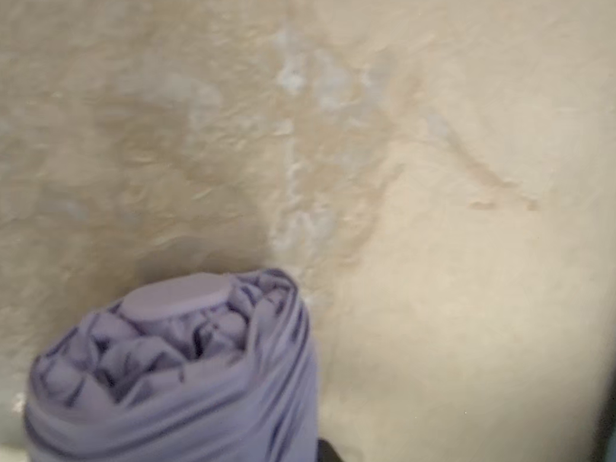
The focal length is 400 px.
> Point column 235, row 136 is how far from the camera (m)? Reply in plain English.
Relative to the camera, point column 235, row 136 sits at a depth of 0.084 metres.
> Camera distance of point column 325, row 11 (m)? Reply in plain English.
In camera coordinates, point column 325, row 11 has a depth of 0.087 metres.
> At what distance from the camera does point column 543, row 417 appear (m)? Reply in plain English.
By my estimate, point column 543, row 417 is 0.138 metres from the camera.
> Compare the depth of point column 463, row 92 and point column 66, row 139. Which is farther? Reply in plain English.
Between point column 463, row 92 and point column 66, row 139, the greater distance from the camera belongs to point column 463, row 92.
